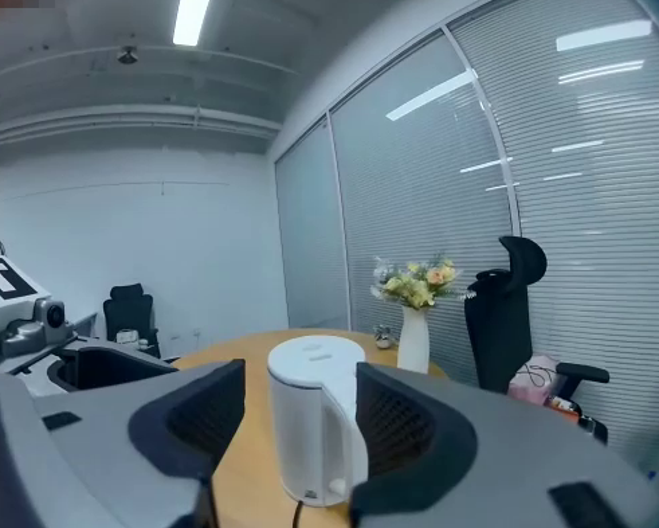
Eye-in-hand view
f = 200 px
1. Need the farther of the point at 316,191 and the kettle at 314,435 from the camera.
The point at 316,191, by depth.
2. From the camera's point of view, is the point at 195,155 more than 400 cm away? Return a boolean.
false
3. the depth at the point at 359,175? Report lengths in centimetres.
I'd say 138.1 cm.
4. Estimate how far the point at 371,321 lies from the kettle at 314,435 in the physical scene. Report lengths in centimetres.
Best guess: 127.1 cm.
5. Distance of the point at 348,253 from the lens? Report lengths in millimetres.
I'd estimate 1536 mm.
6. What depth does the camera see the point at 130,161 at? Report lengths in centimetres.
Looks like 146.9 cm.
